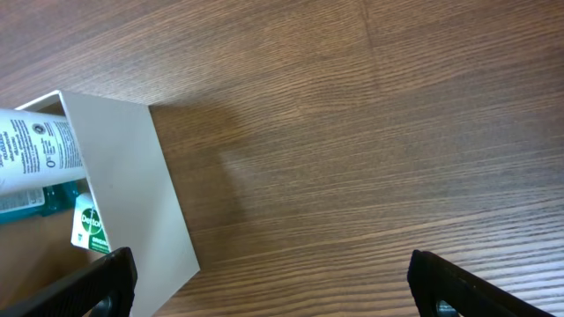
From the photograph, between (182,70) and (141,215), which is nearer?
(141,215)

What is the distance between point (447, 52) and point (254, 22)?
17.7cm

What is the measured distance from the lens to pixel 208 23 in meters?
0.286

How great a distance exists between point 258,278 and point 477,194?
0.719 feet

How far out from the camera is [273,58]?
27.5 centimetres

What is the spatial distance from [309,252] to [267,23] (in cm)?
22.6

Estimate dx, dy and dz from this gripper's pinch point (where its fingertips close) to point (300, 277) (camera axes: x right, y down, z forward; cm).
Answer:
(2.1, 8.5, 18.9)

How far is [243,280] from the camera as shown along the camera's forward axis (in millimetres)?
296

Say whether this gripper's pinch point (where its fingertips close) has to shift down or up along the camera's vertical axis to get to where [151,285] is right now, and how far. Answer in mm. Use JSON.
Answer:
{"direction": "down", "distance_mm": 69}

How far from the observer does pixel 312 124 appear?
10.70 inches

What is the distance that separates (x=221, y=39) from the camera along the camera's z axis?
0.285 metres

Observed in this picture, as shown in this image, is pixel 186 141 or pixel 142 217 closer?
pixel 142 217

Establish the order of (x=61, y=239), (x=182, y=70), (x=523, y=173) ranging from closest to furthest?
(x=523, y=173) → (x=182, y=70) → (x=61, y=239)

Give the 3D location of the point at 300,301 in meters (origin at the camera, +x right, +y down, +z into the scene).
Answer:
(0.022, 0.144, 0.285)

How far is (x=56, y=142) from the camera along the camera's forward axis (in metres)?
0.208

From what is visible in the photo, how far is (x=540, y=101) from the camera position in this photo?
233mm

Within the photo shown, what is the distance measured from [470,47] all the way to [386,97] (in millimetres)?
78

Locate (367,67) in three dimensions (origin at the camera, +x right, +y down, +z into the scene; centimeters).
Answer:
(8.0, -8.2, 25.9)

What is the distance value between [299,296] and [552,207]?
0.235m

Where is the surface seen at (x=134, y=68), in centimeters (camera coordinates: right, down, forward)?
(-15.6, -9.6, 30.6)

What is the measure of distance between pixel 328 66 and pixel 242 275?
0.225 metres

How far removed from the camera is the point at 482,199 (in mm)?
246

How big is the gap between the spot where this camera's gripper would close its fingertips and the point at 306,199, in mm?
184

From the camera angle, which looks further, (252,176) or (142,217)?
(252,176)

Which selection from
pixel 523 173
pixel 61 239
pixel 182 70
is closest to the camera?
pixel 523 173

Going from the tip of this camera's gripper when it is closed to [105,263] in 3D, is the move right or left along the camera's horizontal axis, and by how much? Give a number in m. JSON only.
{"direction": "left", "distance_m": 0.047}

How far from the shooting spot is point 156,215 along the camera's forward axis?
263mm
